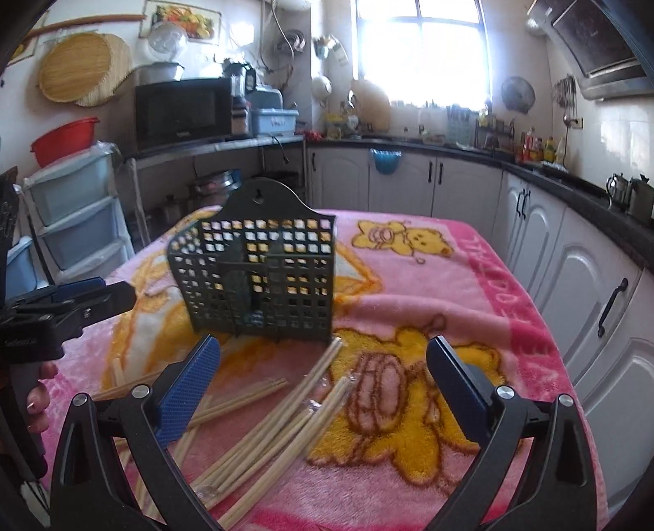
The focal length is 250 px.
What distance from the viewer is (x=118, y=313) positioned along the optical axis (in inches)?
4.39

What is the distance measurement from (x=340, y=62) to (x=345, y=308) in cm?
219.0

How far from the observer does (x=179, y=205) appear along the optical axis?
3.366ft

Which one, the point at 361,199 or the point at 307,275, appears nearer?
the point at 307,275

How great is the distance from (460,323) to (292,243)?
22.3 cm

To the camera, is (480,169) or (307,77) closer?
(480,169)

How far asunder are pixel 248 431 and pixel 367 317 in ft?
0.62

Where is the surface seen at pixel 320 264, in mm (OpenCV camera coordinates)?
(-6, -1, 223)

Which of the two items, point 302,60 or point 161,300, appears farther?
point 302,60

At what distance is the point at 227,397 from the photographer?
200mm

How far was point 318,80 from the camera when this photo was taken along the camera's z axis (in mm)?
1574

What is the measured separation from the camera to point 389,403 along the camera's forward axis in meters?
0.20

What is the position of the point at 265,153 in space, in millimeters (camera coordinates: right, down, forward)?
(-449, -832, 1702)

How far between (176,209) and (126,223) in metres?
0.27

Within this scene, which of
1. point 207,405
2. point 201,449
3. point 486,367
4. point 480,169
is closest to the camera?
point 201,449

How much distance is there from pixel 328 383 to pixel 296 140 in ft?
5.01

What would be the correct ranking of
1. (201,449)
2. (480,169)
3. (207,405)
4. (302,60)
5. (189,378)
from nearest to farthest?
1. (189,378)
2. (201,449)
3. (207,405)
4. (480,169)
5. (302,60)

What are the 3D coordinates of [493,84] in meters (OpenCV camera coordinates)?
(1.261, -1.373, 1.218)

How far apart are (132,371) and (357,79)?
2236 millimetres

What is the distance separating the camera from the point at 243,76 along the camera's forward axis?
37.44 inches

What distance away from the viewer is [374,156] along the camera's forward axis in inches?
52.81

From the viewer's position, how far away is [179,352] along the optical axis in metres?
0.24

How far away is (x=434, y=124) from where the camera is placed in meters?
1.60
